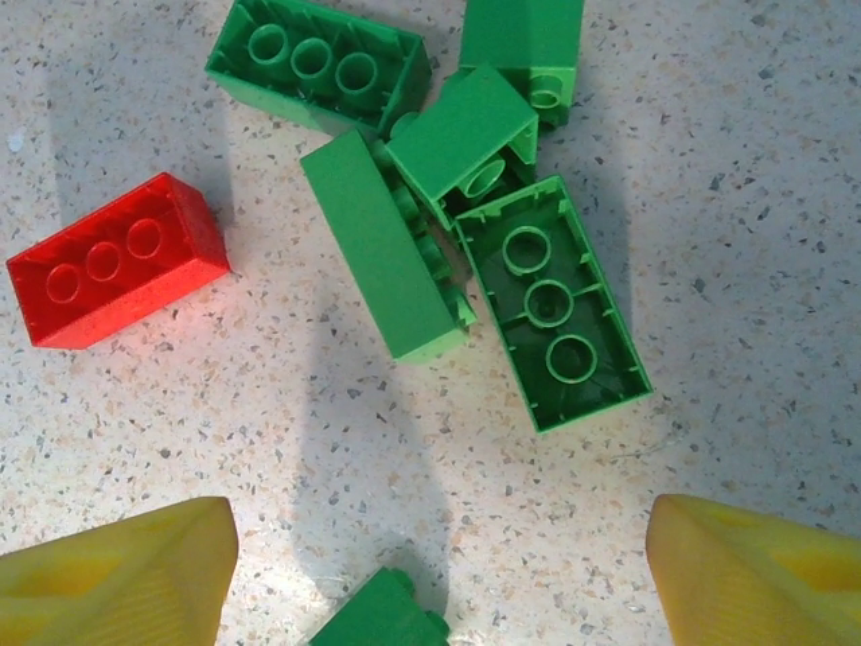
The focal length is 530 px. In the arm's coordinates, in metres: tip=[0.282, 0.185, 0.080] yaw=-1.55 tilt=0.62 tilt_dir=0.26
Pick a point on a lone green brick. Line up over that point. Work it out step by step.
Lone green brick: pixel (384, 618)
Where the gripper would land: (477, 472)
Error right in the image ≈ -0.025 m
Error up in the image ≈ -0.038 m
Image right, in the arm's axes = (cos(yaw), sin(yaw)) = (cos(-1.55), sin(-1.55)) = (0.021, -1.000)
Image up, in the arm's axes = (-sin(yaw), cos(yaw)) = (1.000, 0.021)
Move = error right × image right + error up × image up = -0.025 × (0.021, -1.000) + (-0.038) × (1.000, 0.021) = (-0.039, 0.024) m
New position = tip + move = (0.282, 0.185) + (-0.039, 0.024) = (0.243, 0.209) m
Distance to move = √((-0.039)² + 0.024²) = 0.046 m
Lined up already (within 0.02 m)? 0.046 ≥ 0.02, so no
